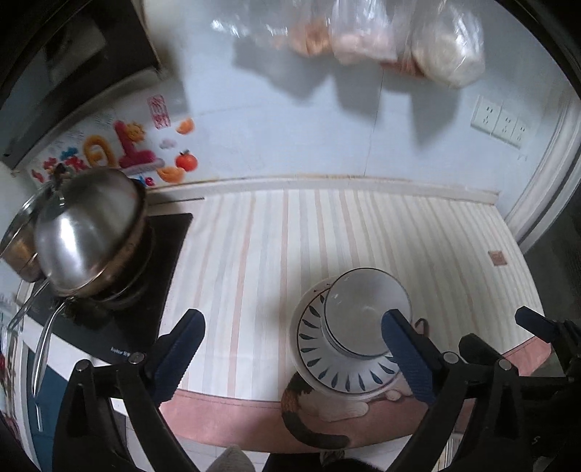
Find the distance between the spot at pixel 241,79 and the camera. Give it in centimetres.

Approx. 32.0 cm

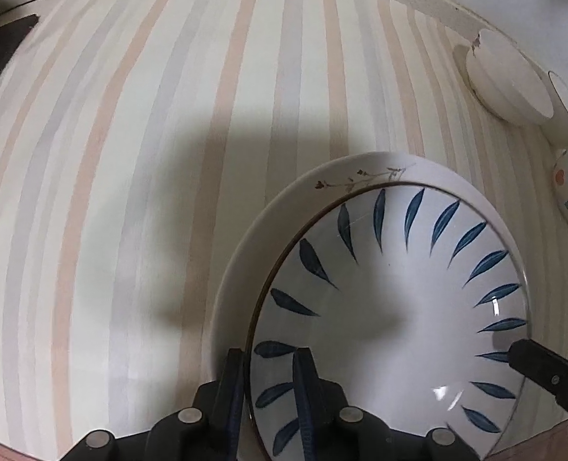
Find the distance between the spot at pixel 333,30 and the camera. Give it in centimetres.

Approx. 22.6 cm

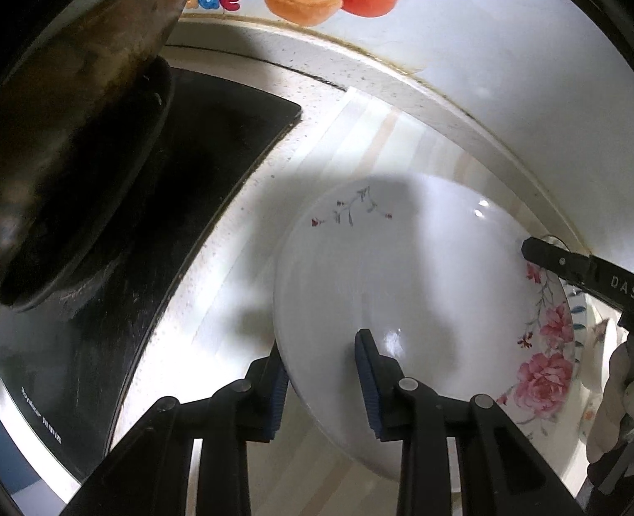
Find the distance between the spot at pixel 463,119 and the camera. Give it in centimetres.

Approx. 20.4 cm

